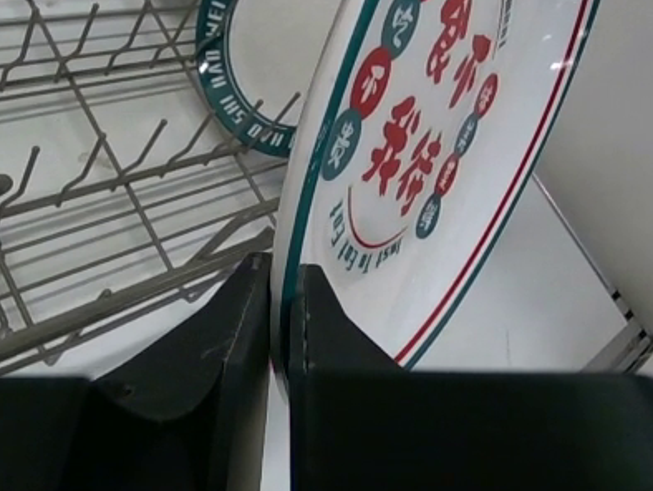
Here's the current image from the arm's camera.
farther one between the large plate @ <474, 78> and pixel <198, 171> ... Pixel <198, 171>
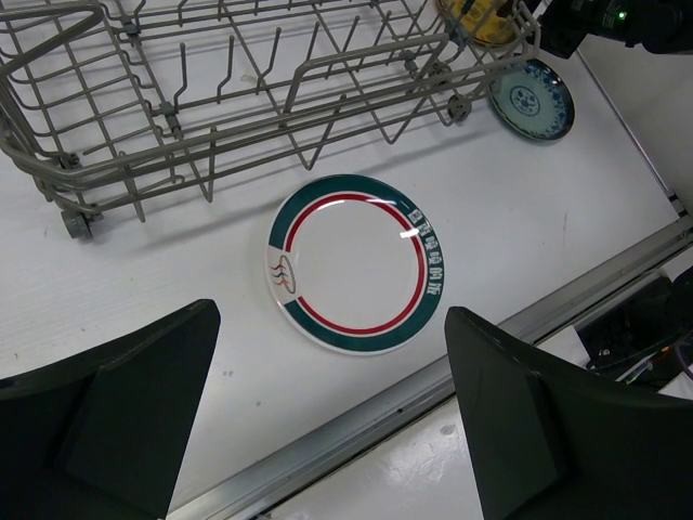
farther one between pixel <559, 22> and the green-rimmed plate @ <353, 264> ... Pixel <559, 22>
